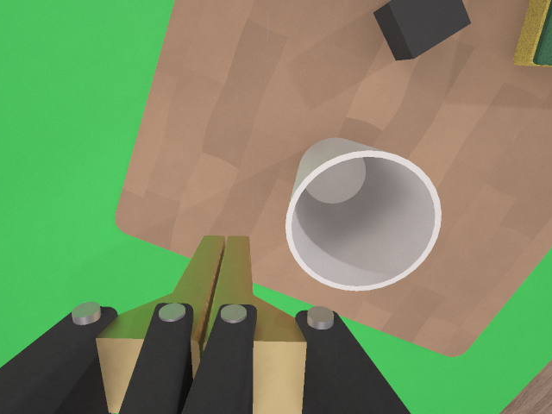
**Question:** How far is the cup located at (360, 216) from where the picture was taken?
**Answer:** 0.254 m

**Question:** When you look at this photo, can you tell me which of the two, pixel (2, 162) or the cube located at (419, 24), is positioned farther away from the camera that took it?
**Answer:** pixel (2, 162)

**Question:** Judging from the image, how far is pixel (313, 3) from the cube located at (419, 24)?
**Answer:** 0.071 m

**Question:** Am I right that pixel (314, 164) is closer to the camera than pixel (519, 287), or not? Answer yes or no.
**Answer:** yes

